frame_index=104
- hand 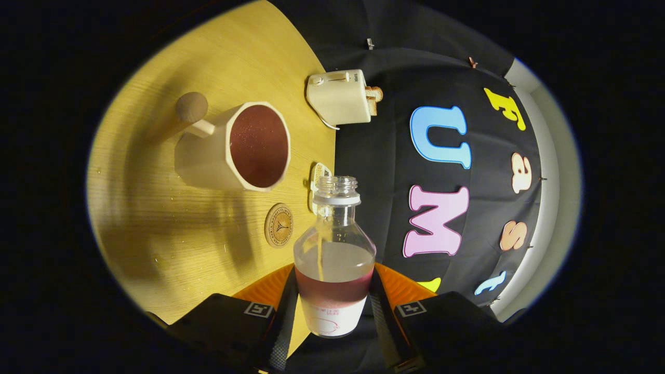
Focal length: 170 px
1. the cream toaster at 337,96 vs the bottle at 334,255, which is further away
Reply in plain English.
Seen from the camera, of the cream toaster at 337,96 and the bottle at 334,255 the further one is the cream toaster.
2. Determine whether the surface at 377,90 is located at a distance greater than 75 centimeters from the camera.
Nope.
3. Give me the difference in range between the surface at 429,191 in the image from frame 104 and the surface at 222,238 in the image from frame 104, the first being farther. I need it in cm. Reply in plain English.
Measured from the camera, the surface at 429,191 in the image from frame 104 sits behind the surface at 222,238 in the image from frame 104 by 45.0 centimeters.
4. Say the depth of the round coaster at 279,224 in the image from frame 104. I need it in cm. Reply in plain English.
The camera is separated from the round coaster at 279,224 in the image from frame 104 by 30.2 centimeters.
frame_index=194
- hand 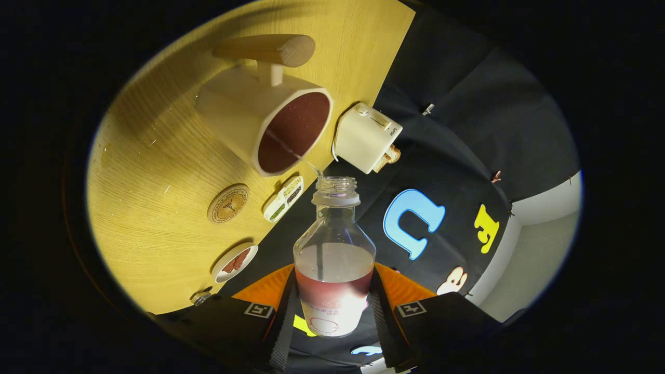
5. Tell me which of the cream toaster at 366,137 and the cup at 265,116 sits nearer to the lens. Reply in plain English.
Between the cream toaster at 366,137 and the cup at 265,116, the lens is nearest to the cup.
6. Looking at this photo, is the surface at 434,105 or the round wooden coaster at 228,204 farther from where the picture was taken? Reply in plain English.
For the surface at 434,105 versus the round wooden coaster at 228,204, the deeper object is the surface at 434,105.
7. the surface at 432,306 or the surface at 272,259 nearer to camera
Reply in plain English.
Depth-wise, of the surface at 432,306 and the surface at 272,259, the nearer is the surface at 432,306.
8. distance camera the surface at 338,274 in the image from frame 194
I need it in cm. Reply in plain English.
The distance between the lens and the surface at 338,274 in the image from frame 194 is 9.7 centimeters.
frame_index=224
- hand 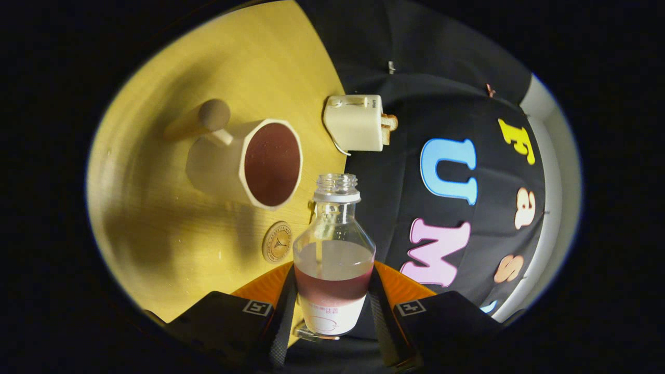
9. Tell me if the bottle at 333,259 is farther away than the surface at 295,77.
Nope.
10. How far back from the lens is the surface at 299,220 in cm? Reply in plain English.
The surface at 299,220 is at a depth of 38.5 centimeters.
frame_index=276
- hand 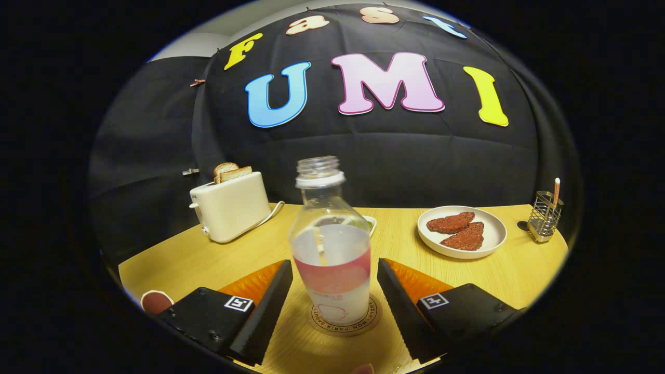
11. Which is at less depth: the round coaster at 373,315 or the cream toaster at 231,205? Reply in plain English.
Of the round coaster at 373,315 and the cream toaster at 231,205, the lower depth value goes to the round coaster.
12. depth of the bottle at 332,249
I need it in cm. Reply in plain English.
The camera sees the bottle at 332,249 at a depth of 9.8 centimeters.
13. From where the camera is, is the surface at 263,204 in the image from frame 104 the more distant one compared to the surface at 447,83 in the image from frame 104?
Nope.
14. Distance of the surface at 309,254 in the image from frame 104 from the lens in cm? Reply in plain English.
The depth at the surface at 309,254 in the image from frame 104 is 10.2 centimeters.
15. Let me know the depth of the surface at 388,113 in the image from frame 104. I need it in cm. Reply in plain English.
From the lens, the surface at 388,113 in the image from frame 104 is about 66.4 centimeters away.
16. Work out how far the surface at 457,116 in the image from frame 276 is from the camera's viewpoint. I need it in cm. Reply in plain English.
The camera's distance to the surface at 457,116 in the image from frame 276 comes out to 37.5 centimeters.
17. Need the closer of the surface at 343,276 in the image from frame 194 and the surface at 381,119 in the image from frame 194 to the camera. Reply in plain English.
Comparing how far the surface at 343,276 in the image from frame 194 and the surface at 381,119 in the image from frame 194 are from the camera, the nearer is the surface at 343,276 in the image from frame 194.
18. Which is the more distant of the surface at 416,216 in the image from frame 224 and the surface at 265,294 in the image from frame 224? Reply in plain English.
Between the surface at 416,216 in the image from frame 224 and the surface at 265,294 in the image from frame 224, the one lying at greater depth is the surface at 416,216 in the image from frame 224.
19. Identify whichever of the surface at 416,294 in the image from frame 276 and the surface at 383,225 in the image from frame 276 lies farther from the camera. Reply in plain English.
Of the surface at 416,294 in the image from frame 276 and the surface at 383,225 in the image from frame 276, the more distant from the viewpoint is the surface at 383,225 in the image from frame 276.
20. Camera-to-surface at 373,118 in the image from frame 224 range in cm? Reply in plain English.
The depth of the surface at 373,118 in the image from frame 224 is 40.2 centimeters.
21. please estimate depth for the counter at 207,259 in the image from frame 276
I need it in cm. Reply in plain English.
The camera is separated from the counter at 207,259 in the image from frame 276 by 27.0 centimeters.
